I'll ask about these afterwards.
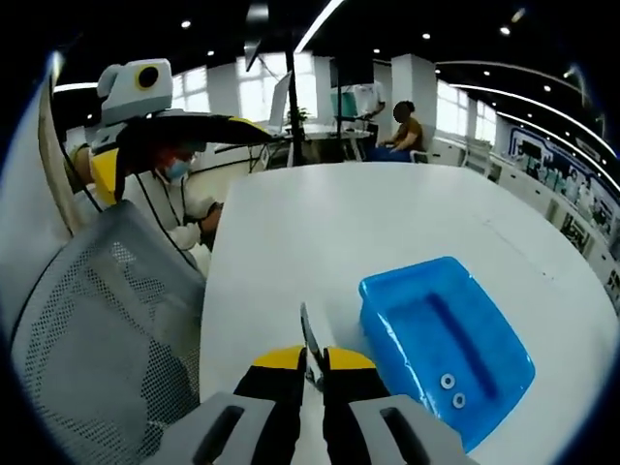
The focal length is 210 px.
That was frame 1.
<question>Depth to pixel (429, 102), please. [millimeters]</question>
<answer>2685</answer>
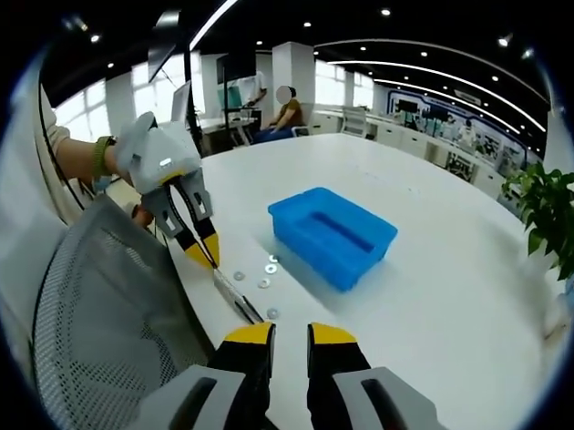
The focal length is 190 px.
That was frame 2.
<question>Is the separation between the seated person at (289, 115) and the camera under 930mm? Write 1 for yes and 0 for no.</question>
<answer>0</answer>
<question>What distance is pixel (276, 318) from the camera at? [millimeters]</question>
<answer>195</answer>
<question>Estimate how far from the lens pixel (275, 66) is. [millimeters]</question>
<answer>3305</answer>
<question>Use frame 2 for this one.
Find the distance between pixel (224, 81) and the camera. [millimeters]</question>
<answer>1506</answer>
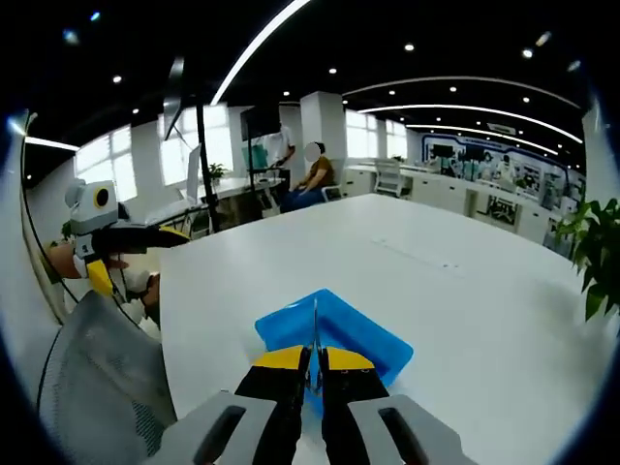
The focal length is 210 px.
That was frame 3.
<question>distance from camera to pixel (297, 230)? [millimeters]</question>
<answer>686</answer>
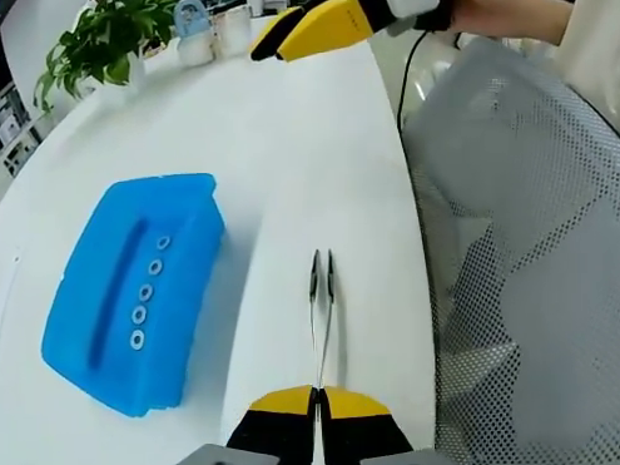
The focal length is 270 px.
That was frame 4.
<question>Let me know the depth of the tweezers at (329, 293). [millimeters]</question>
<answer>177</answer>
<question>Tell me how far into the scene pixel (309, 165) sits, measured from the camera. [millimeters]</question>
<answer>257</answer>
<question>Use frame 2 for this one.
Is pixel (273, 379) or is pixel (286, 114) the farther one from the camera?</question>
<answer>pixel (286, 114)</answer>
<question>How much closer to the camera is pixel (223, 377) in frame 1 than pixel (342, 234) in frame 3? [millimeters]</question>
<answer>486</answer>
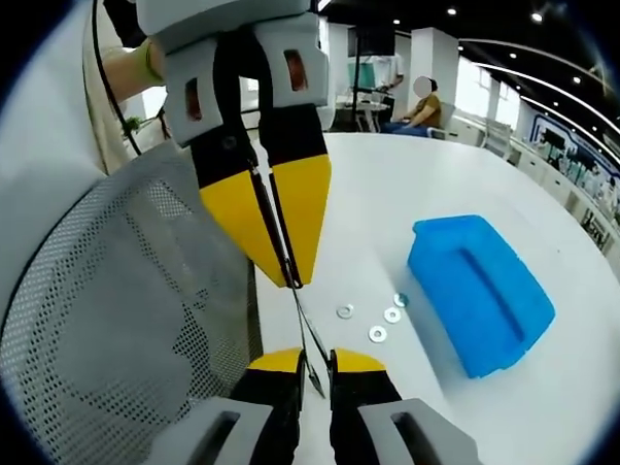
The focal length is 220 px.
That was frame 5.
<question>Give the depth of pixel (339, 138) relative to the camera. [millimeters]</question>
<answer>626</answer>
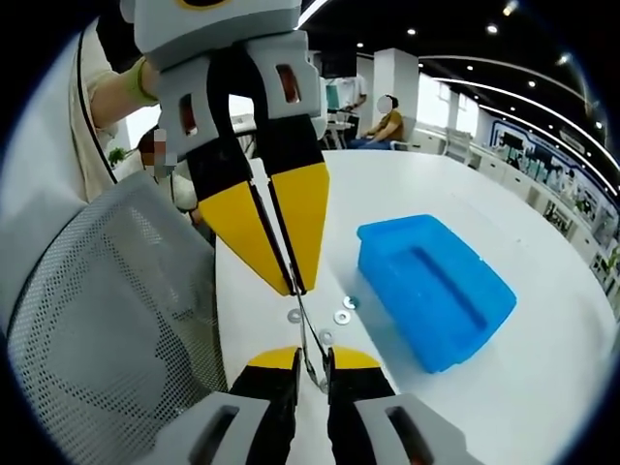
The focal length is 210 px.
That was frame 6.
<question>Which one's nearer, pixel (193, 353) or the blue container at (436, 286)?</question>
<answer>pixel (193, 353)</answer>
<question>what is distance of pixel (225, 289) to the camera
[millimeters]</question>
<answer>211</answer>
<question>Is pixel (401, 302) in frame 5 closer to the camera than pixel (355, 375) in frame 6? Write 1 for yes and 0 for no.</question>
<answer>0</answer>
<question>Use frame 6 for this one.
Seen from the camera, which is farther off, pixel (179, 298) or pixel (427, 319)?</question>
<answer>pixel (179, 298)</answer>
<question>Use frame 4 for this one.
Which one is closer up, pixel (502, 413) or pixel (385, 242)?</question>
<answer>pixel (502, 413)</answer>
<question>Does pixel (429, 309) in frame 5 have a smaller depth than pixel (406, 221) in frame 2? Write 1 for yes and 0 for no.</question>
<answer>1</answer>
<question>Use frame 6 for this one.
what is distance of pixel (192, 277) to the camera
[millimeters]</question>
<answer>218</answer>
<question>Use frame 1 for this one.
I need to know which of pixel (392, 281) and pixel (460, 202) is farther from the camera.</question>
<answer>pixel (460, 202)</answer>
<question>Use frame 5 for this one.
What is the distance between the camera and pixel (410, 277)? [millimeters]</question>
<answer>214</answer>
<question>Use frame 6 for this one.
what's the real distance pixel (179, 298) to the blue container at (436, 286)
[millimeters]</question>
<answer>300</answer>
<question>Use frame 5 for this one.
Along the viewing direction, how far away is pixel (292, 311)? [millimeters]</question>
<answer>186</answer>
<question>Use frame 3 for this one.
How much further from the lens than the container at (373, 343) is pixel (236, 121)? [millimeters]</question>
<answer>3316</answer>
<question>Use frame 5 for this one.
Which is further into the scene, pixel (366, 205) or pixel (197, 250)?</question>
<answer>pixel (366, 205)</answer>
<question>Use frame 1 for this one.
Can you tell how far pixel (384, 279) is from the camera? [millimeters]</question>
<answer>171</answer>
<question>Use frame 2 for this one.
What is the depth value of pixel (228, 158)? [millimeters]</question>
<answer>696</answer>
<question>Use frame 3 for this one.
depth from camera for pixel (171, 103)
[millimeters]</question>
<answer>507</answer>
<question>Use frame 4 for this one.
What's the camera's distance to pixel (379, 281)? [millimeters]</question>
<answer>181</answer>
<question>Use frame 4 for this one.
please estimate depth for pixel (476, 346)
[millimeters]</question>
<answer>161</answer>
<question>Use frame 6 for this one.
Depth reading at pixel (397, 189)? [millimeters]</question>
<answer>438</answer>
